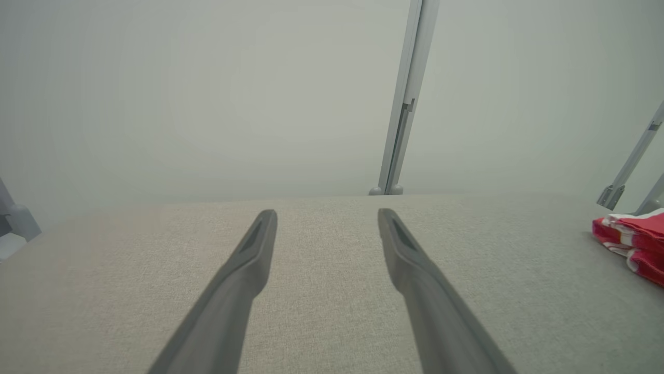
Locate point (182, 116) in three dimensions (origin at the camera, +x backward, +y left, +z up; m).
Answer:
(-0.588, 0.354, 0.192)

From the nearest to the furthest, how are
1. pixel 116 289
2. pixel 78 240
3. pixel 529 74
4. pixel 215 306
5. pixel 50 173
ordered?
1. pixel 215 306
2. pixel 116 289
3. pixel 78 240
4. pixel 50 173
5. pixel 529 74

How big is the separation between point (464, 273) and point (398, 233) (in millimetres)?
266

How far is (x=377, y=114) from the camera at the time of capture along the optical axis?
0.69 meters

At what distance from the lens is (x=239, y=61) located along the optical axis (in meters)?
0.56

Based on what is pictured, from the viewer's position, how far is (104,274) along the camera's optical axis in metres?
0.27

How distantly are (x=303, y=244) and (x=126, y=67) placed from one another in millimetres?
554

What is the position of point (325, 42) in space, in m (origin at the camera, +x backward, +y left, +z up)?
(-0.581, 0.017, 0.361)

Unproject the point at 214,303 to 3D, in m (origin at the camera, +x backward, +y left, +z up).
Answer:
(-0.065, 0.031, -0.027)

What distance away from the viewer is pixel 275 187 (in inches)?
28.79

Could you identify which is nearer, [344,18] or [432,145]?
[344,18]

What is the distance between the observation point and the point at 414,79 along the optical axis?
0.67 m

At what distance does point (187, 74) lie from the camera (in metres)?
0.55

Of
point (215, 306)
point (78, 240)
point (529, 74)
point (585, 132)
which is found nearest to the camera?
point (215, 306)

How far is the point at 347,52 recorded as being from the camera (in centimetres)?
60.1

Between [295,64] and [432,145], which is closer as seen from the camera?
[295,64]

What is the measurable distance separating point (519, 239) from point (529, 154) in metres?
0.65

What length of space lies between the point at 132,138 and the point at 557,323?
0.83 meters

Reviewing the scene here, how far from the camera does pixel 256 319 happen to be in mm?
235

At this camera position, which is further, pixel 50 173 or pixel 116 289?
pixel 50 173

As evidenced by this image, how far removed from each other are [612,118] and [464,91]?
2.062ft

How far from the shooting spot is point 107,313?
0.758ft

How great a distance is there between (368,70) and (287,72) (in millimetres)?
200
